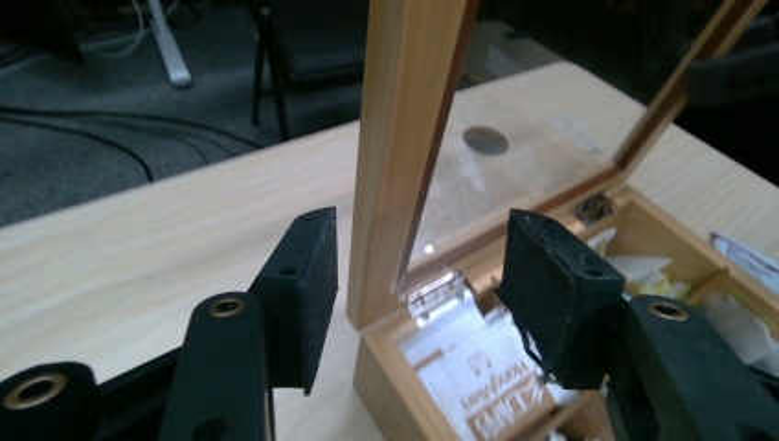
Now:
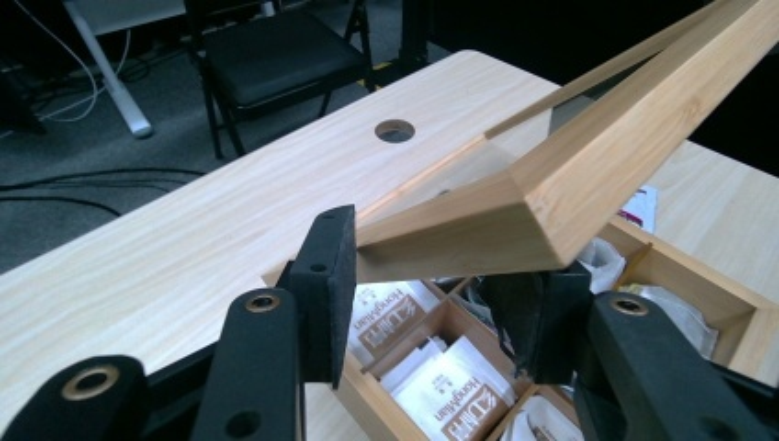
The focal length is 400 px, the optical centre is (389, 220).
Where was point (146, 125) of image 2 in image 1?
[185, 76]
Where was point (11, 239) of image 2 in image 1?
[30, 166]
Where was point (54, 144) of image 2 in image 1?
[90, 76]
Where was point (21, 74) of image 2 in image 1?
out of view
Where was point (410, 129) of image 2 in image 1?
[503, 142]
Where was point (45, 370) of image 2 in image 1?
[44, 362]
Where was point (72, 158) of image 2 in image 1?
[106, 95]
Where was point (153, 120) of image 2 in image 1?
[194, 71]
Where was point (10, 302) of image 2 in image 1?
[17, 262]
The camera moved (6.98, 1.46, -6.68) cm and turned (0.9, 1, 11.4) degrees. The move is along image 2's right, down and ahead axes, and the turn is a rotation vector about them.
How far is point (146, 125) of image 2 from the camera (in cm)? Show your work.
Same point in image 1: (185, 76)
Lens distortion: small
Corrected for the turn = (185, 76) rotated by (-0.9, -1, -11.4) degrees = (153, 126)
Shift in x = 153 − 146 = 7 px, too small to triangulate
Estimated depth ≈ 150.4 cm
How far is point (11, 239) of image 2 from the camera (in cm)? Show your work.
Same point in image 1: (30, 166)
Lens distortion: small
Corrected for the turn = (30, 166) rotated by (-0.9, -1, -11.4) degrees = (14, 245)
Shift in y = 245 − 239 = 6 px, too small to triangulate
Estimated depth ≈ 117.6 cm
